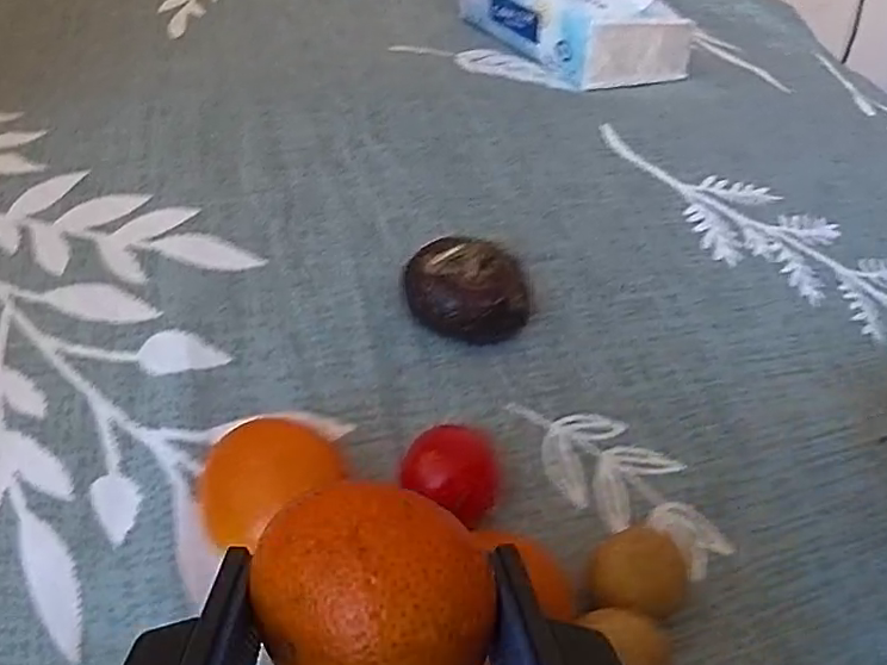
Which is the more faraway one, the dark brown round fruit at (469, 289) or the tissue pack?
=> tissue pack
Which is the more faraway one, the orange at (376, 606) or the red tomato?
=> red tomato
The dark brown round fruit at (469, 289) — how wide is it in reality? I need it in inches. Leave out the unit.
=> 1.6
